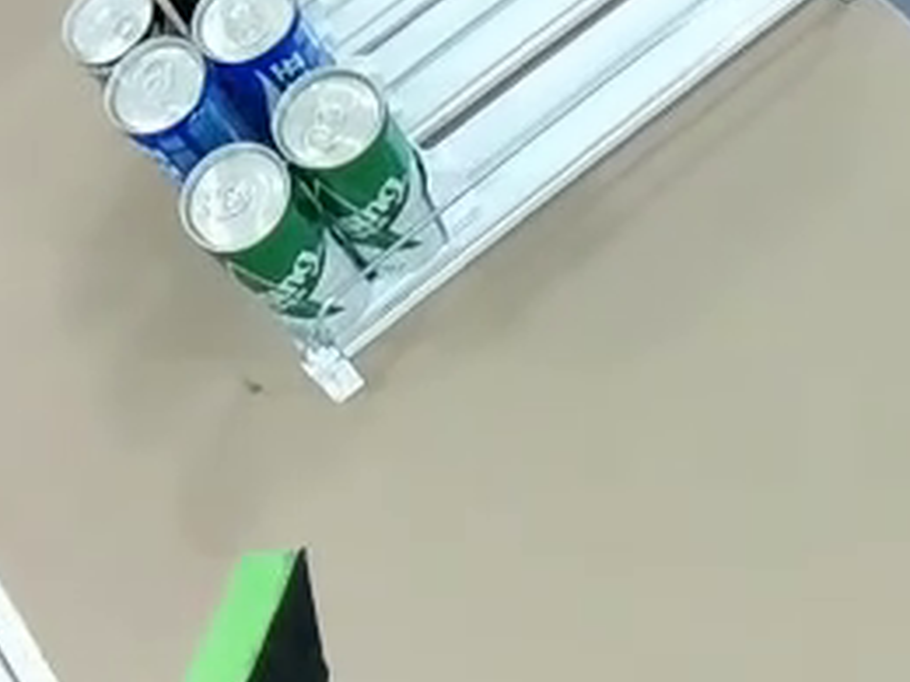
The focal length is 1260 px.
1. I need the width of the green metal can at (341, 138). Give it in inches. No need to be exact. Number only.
2
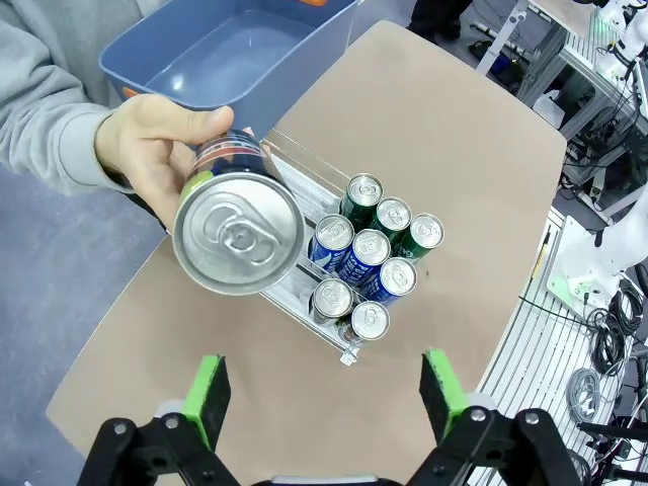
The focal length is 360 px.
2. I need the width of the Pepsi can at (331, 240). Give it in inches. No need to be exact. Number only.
2
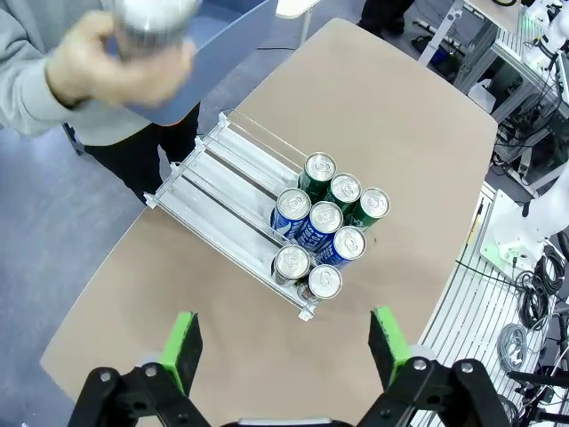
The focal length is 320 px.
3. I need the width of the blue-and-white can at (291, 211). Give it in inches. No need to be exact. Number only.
2
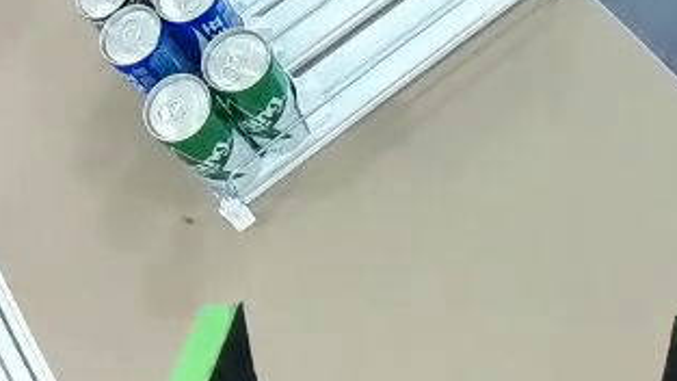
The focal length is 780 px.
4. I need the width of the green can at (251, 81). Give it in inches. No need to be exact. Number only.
2
